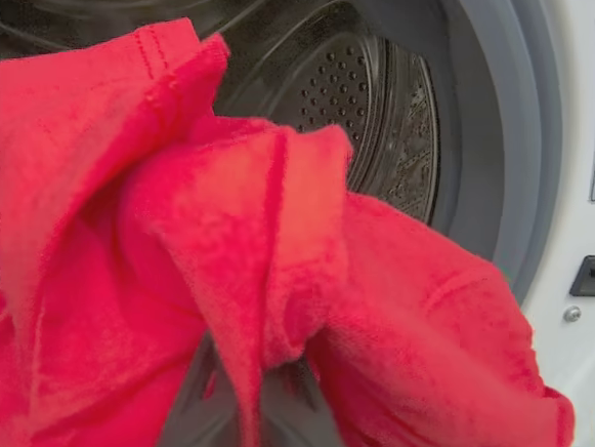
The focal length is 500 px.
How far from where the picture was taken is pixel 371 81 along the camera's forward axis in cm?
55.2

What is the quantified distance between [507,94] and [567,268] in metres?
0.099

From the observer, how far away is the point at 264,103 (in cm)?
52.5

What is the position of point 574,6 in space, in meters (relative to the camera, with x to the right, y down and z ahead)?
(0.103, -0.081, 0.196)

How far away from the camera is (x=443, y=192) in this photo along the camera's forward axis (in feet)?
0.941

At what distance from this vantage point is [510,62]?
19.5 centimetres

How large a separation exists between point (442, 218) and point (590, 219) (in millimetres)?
74

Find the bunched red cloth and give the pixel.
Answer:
(182,258)

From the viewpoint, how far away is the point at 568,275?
9.93 inches

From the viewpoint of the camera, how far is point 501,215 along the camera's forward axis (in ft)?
0.743

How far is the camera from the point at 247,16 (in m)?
0.469

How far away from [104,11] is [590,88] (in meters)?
0.385

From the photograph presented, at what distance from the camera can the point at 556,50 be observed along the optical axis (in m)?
0.201

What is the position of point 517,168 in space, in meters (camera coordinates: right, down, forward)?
(0.091, -0.023, 0.217)
